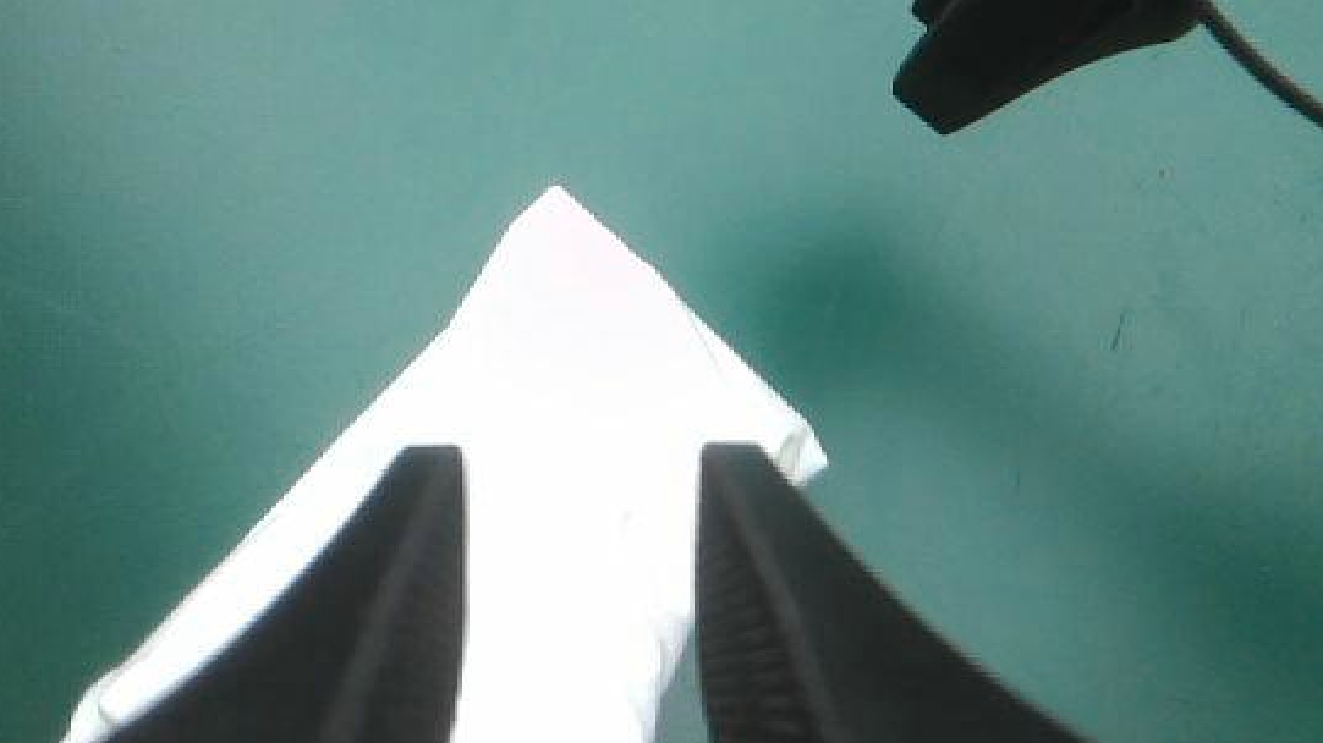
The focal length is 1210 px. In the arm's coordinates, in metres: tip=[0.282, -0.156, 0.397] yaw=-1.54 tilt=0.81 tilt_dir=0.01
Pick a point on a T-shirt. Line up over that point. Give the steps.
T-shirt: pixel (593, 345)
Where the gripper would land: (569, 712)
Gap right in the image ≈ 0.012 m
Gap up in the image ≈ 0.129 m
Image right, in the arm's axes = (cos(yaw), sin(yaw)) = (cos(-1.54), sin(-1.54)) = (0.031, -1.000)
Image up, in the arm's axes = (-sin(yaw), cos(yaw)) = (1.000, 0.031)
Move = gap right × image right + gap up × image up = 0.012 × (0.031, -1.000) + 0.129 × (1.000, 0.031) = (0.129, -0.008) m
Goal = tip + move = (0.282, -0.156) + (0.129, -0.008) = (0.411, -0.164) m
Length of the move = √(0.129² + (-0.008)²) = 0.129 m
Already lined up (within 0.02 m)? 0.129 ≥ 0.02, so no
